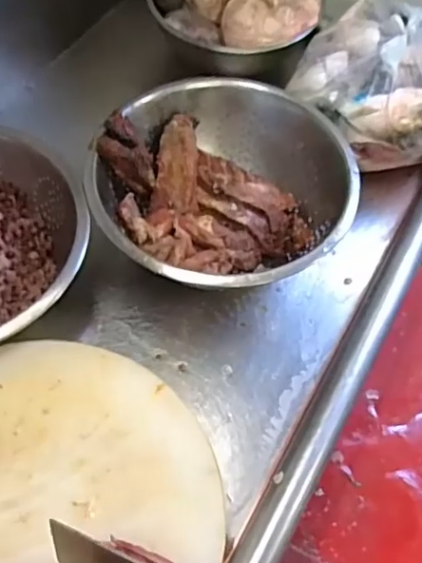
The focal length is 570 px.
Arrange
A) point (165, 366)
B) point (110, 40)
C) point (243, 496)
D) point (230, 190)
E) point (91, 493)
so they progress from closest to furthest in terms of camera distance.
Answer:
point (91, 493) < point (243, 496) < point (165, 366) < point (230, 190) < point (110, 40)

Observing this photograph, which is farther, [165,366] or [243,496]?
[165,366]

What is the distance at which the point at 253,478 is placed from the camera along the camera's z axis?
2.115 ft

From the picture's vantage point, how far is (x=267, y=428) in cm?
67.8

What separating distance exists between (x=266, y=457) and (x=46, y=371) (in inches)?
10.67

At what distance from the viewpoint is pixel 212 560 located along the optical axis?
0.52 metres

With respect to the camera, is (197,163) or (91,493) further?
(197,163)

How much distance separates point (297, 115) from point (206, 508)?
20.47 inches

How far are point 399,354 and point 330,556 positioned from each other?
0.39 m

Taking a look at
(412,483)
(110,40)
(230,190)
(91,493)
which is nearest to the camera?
(91,493)

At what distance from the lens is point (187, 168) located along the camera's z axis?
775mm

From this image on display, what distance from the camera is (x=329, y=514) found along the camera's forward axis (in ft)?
2.91

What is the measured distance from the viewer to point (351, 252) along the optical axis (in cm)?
85.5

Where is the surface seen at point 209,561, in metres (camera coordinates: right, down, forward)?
(-0.001, 0.264, 0.521)

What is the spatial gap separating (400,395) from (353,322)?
0.33 m

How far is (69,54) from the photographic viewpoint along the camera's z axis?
3.323 ft

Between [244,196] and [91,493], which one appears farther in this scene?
[244,196]

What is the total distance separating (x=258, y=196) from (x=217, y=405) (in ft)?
0.96

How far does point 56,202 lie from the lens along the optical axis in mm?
757

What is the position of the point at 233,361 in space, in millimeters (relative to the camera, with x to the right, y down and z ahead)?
(29, 103, 724)

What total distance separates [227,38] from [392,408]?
66.6cm

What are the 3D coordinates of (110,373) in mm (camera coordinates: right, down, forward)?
(-108, 99, 609)

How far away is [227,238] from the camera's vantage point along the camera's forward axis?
2.475 feet
